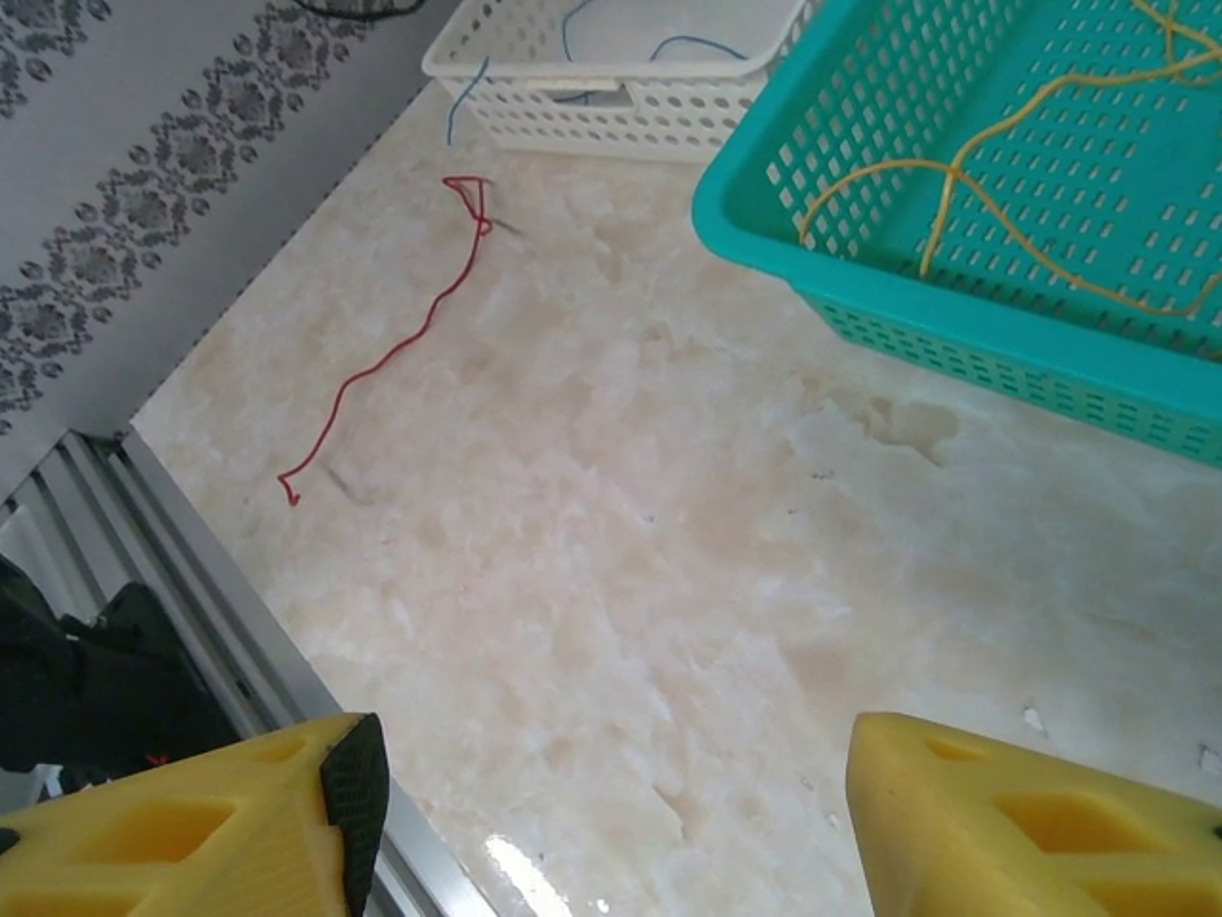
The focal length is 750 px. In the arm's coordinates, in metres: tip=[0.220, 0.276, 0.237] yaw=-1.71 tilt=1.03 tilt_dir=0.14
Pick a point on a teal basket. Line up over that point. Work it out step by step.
Teal basket: pixel (1110, 176)
Where the gripper would land: (866, 843)
Error right in the picture ~ 0.156 m
Error up in the picture ~ 0.271 m
Picture right, in the arm's axes = (cos(yaw), sin(yaw)) = (cos(-1.71), sin(-1.71)) = (-0.139, -0.990)
Picture up, in the arm's axes = (-sin(yaw), cos(yaw)) = (0.990, -0.139)
Move = error right * picture right + error up * picture up = 0.156 * (-0.139, -0.990) + 0.271 * (0.990, -0.139) = (0.247, -0.192) m
Goal = tip + move = (0.220, 0.276) + (0.247, -0.192) = (0.467, 0.084) m
Distance to move = sqrt(0.247**2 + (-0.192)**2) = 0.313 m
Lined up before moving (within 0.02 m)? 0.313 >= 0.02, so no
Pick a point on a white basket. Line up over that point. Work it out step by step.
White basket: pixel (608, 104)
Where the gripper would land: (866, 843)
Error right in the picture ~ -0.075 m
Error up in the picture ~ 0.392 m
Picture right, in the arm's axes = (cos(yaw), sin(yaw)) = (cos(-1.71), sin(-1.71)) = (-0.139, -0.990)
Picture up, in the arm's axes = (-sin(yaw), cos(yaw)) = (0.990, -0.139)
Move = error right * picture right + error up * picture up = -0.075 * (-0.139, -0.990) + 0.392 * (0.990, -0.139) = (0.399, 0.020) m
Goal = tip + move = (0.220, 0.276) + (0.399, 0.020) = (0.619, 0.296) m
Distance to move = sqrt(0.399**2 + 0.020**2) = 0.400 m
Lined up before moving (within 0.02 m)? 0.400 >= 0.02, so no
